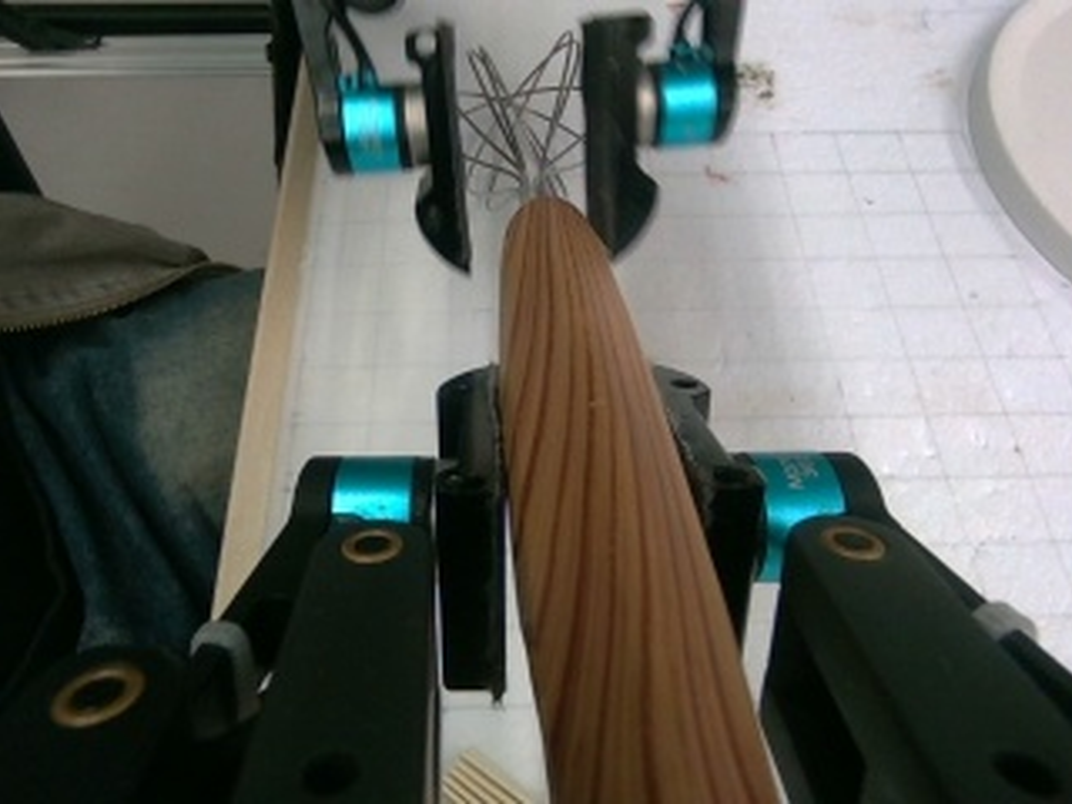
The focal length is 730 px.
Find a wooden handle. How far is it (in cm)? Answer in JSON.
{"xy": [638, 675], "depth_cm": 6.2}
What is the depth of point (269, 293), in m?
0.243
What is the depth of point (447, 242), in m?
0.148
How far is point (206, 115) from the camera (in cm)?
119.2
